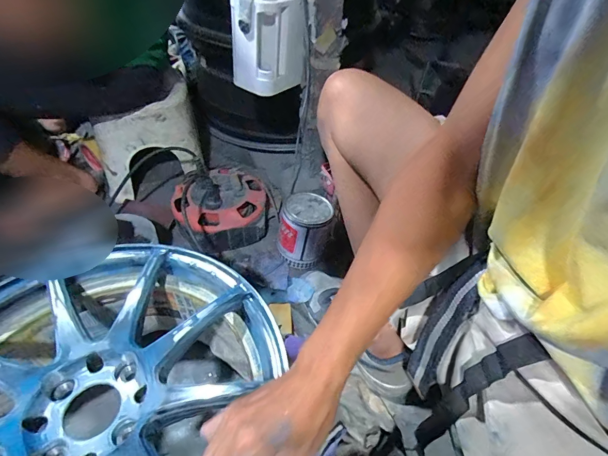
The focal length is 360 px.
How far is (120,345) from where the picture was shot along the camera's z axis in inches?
17.13

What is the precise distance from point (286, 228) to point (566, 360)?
534 mm

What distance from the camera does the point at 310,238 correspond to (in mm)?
717

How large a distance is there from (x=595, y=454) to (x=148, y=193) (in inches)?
34.51

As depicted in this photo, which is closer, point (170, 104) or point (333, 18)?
point (333, 18)

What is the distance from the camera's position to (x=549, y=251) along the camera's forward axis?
0.900 feet

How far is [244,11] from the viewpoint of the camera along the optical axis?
0.599m

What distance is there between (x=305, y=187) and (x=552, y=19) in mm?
644

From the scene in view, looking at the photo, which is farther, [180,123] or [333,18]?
[180,123]

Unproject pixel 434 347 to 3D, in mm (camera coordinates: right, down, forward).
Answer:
(149, 136, 409)

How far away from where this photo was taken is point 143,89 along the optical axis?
0.744 meters

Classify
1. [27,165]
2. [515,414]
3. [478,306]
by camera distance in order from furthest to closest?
[27,165] → [478,306] → [515,414]

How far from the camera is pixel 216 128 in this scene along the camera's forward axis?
3.576 feet

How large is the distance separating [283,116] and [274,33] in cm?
38.4

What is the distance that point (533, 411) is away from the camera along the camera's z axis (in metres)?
0.296

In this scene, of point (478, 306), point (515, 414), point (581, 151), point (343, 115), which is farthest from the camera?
point (343, 115)

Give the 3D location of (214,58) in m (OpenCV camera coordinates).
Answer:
(-0.216, -0.412, 0.874)

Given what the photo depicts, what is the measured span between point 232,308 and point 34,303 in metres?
0.269

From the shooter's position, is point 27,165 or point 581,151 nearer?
point 581,151

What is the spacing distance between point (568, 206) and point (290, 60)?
56.1 centimetres

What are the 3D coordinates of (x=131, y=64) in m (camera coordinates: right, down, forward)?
(-0.317, -0.301, 0.662)

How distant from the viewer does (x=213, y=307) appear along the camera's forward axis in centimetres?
45.7

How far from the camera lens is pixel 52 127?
93.9 centimetres
